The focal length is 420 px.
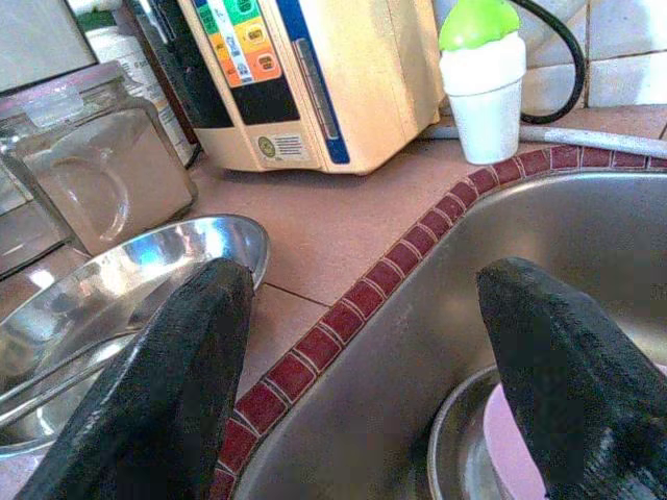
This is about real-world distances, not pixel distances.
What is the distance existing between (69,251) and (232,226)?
0.855 feet

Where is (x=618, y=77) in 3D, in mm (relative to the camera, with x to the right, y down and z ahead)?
(206, -120, 297)

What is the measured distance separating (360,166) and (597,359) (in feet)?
0.81

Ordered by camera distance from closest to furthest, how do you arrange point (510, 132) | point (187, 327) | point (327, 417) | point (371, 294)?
point (187, 327)
point (327, 417)
point (371, 294)
point (510, 132)

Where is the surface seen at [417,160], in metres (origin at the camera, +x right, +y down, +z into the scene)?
(0.069, -0.067, 0.335)

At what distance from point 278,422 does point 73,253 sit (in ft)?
1.11

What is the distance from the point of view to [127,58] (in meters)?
0.44

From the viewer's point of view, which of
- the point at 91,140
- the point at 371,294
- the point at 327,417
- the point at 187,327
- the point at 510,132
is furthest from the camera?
the point at 91,140

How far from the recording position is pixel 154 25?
374mm

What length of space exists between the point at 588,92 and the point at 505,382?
1.010ft

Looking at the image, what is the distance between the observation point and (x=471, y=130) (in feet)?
0.93

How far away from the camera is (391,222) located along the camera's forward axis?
0.27 meters

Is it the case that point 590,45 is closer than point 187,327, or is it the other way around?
point 187,327

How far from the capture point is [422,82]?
12.97 inches

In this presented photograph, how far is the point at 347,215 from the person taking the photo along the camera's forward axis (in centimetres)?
29.8

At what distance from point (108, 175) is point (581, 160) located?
34.8cm

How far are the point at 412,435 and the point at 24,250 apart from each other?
474mm

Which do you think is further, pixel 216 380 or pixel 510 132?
pixel 510 132

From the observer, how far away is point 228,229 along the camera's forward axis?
267mm

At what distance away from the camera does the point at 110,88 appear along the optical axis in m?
0.34

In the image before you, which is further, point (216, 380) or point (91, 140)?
point (91, 140)

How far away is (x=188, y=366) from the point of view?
63 mm

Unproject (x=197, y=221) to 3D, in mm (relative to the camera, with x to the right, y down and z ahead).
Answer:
(-90, -15, 278)
